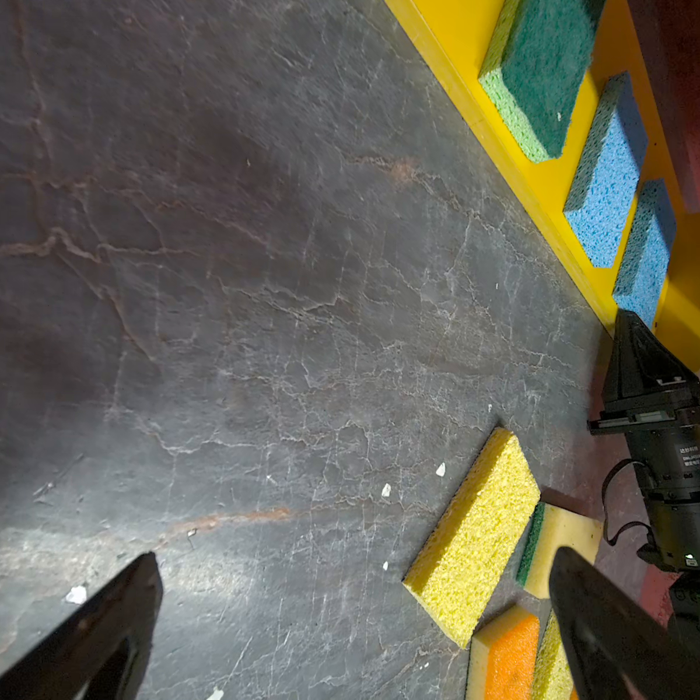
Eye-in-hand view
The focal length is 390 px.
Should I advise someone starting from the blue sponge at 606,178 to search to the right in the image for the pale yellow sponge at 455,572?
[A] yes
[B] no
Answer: B
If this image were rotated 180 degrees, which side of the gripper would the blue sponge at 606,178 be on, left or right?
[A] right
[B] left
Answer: B
